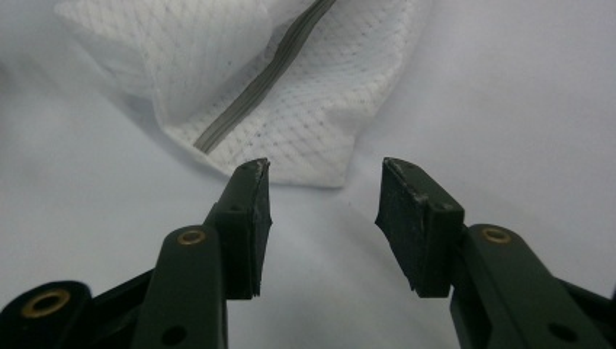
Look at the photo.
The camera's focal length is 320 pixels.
**Question:** I'd like the distance from the camera to the spot at (71, 310).
**Answer:** Roughly 0.054 m from the viewpoint.

**Question:** From where this photo was taken, how far away is the spot at (426, 167)?
**Answer:** Roughly 0.145 m from the viewpoint.

**Question:** How far does the spot at (337, 188) lie from the point of view of this shot?
**Answer:** 0.148 m.

**Question:** Estimate depth: the spot at (565, 105).
**Answer:** Maybe 0.145 m.

**Question:** What depth would a depth sensor at the camera report for the spot at (350, 214)?
**Answer:** 0.141 m.

**Question:** Can you tell how far the spot at (313, 150) is from the camera?
**Answer:** Close to 0.146 m.

**Question:** How much distance separates the camera from the spot at (552, 54)?
**Answer:** Somewhere near 0.159 m.

